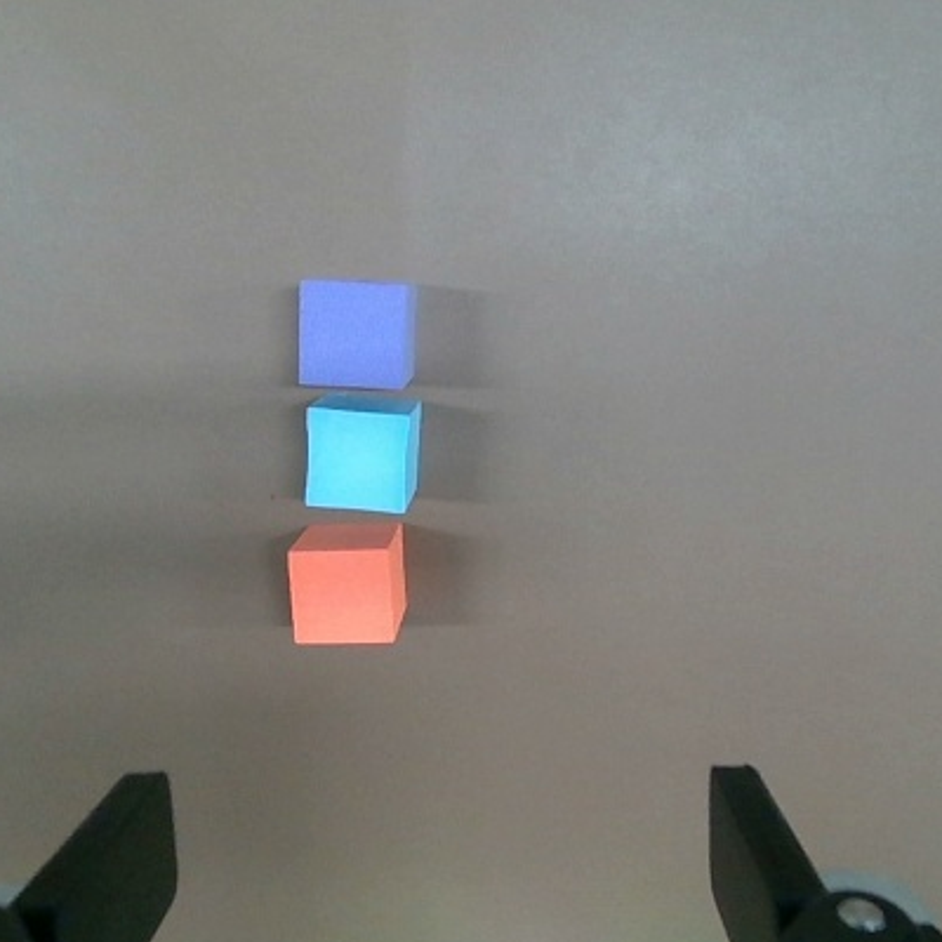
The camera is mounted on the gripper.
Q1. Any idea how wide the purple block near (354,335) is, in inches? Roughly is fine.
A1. Around 3 in across.

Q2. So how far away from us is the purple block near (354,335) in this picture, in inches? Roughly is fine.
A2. The purple block near (354,335) sits about 21 in away.

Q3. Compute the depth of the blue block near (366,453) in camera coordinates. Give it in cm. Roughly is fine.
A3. Depth: 54 cm.

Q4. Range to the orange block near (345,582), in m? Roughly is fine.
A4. Somewhere near 0.56 m.

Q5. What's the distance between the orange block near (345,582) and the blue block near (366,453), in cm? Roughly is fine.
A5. approx 8 cm

